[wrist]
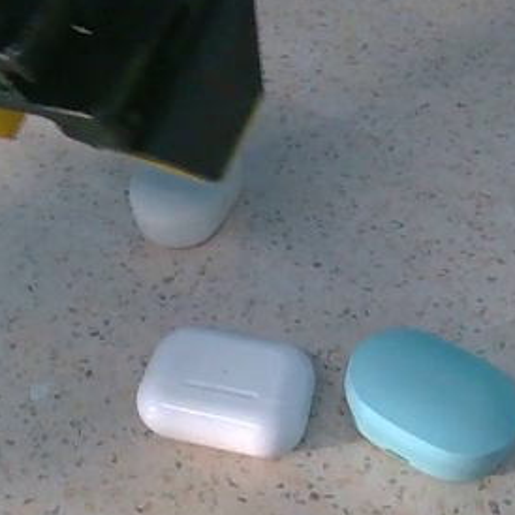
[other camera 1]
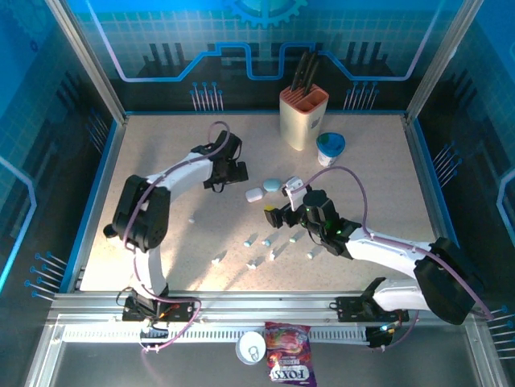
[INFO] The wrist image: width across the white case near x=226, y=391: 41 mm
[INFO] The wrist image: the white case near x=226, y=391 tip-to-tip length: 59 mm
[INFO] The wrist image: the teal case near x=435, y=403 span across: 59 mm
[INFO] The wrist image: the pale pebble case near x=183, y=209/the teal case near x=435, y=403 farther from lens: the pale pebble case
